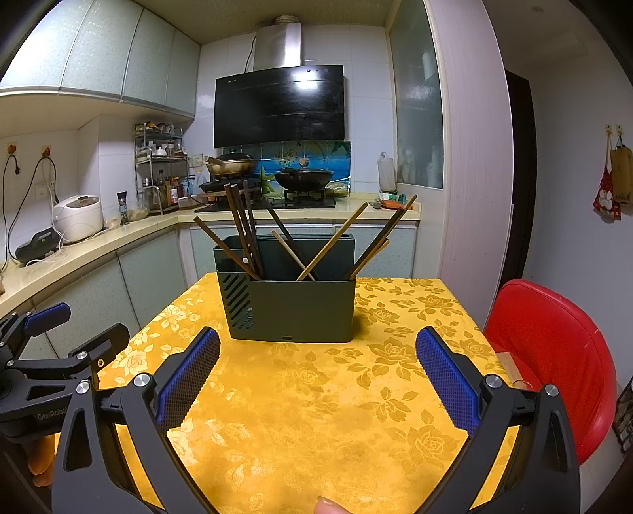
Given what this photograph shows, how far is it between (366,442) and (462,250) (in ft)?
2.573

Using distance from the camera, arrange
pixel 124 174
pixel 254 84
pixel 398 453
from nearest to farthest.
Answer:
1. pixel 398 453
2. pixel 124 174
3. pixel 254 84

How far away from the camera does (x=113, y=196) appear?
37.82 inches

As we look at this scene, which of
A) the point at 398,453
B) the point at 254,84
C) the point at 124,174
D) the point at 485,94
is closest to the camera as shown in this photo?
the point at 398,453

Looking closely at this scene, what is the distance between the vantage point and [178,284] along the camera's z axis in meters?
1.147

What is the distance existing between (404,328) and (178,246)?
3.818ft

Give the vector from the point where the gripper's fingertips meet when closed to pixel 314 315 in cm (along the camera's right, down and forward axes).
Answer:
(-0.3, 4.5, 23.6)

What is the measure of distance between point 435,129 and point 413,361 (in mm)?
851

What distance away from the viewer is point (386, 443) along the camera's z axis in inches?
8.07

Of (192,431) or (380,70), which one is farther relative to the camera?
(380,70)

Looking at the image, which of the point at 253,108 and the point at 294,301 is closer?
the point at 294,301

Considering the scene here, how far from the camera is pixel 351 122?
1370 millimetres

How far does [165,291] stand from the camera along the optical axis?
3.400 feet

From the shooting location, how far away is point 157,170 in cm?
122.7

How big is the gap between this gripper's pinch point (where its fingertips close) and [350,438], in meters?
0.185

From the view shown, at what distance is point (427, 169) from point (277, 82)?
1045mm

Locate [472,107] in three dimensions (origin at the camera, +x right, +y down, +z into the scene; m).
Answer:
(0.555, -0.548, 0.595)

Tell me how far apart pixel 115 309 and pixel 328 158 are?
1.431 m

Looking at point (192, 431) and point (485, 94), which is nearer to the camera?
point (192, 431)

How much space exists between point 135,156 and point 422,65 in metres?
1.624

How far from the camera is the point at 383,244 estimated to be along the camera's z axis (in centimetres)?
31.8

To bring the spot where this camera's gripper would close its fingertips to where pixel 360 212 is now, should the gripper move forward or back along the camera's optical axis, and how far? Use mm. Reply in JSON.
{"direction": "forward", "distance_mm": 155}

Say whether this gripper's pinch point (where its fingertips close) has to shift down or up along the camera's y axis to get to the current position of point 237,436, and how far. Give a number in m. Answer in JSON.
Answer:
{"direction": "down", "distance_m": 0.161}

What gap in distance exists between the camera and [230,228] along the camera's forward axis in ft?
3.612

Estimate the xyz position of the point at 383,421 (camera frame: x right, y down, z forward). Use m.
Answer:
(0.079, 0.188, 0.234)

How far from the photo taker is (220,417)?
23.6cm

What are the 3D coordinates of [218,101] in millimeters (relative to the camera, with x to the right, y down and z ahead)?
(-630, -1049, 1242)
